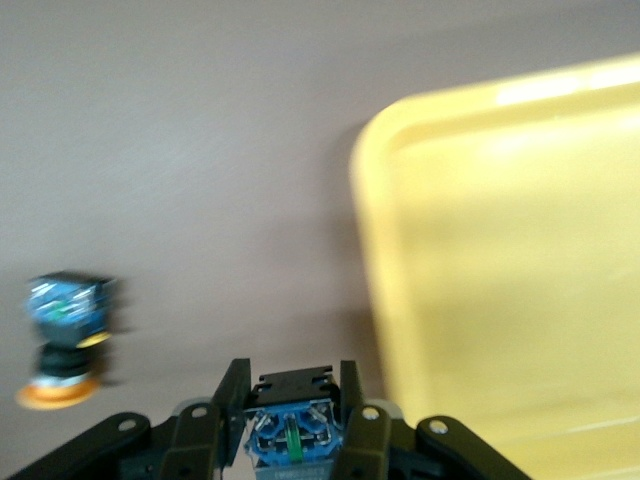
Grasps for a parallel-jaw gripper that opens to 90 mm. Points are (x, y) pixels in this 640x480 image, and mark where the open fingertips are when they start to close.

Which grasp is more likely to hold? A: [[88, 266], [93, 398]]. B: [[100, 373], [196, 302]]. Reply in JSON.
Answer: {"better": "A", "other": "finger_hits_object"}

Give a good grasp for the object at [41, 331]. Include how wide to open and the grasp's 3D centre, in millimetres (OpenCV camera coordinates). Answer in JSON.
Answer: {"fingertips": [[16, 313], [149, 336]], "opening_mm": 87, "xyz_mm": [-156, 55, 251]}

